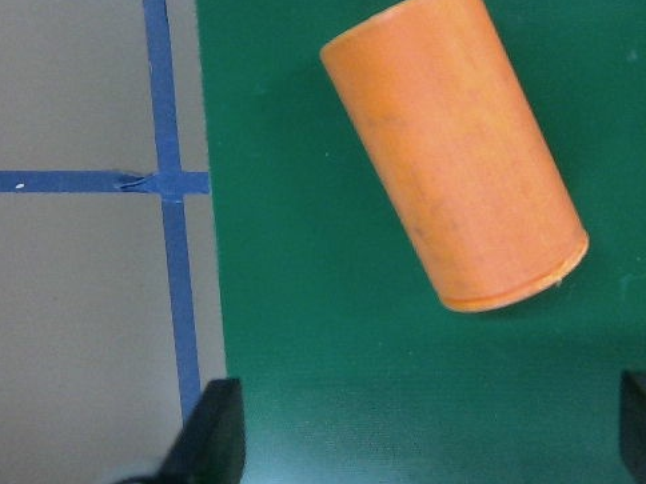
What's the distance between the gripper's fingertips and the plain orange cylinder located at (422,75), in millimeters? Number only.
82

